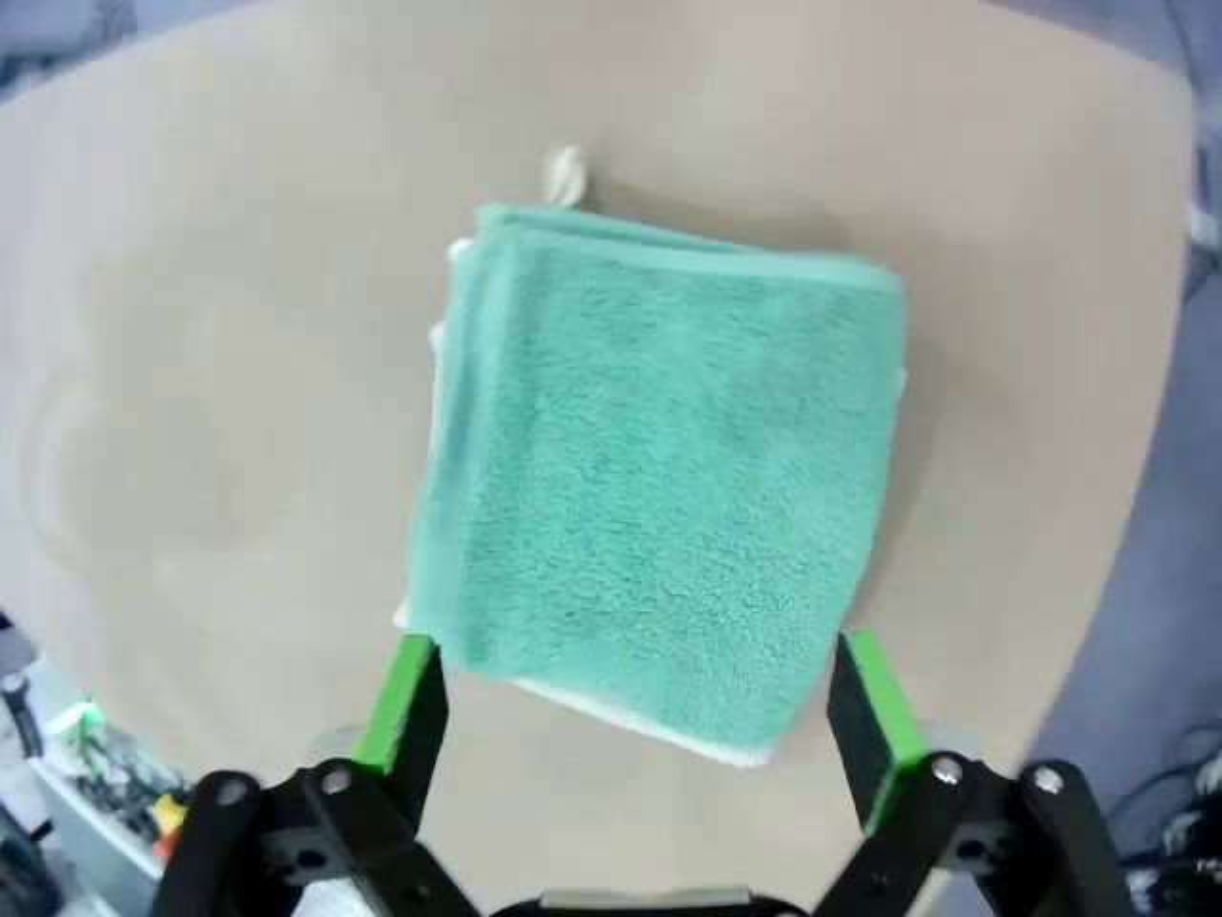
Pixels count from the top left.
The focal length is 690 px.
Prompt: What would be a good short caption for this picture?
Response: Folded green and white towels below a gripper

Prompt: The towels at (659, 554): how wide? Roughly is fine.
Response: 174 millimeters

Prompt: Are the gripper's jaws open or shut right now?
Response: The gripper is open, with its two fingers spread wide apart.

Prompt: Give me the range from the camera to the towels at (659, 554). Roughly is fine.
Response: 257 millimeters

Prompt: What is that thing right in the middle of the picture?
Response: It is a folded mint-green terry towel with white fabric peeking out beneath it.

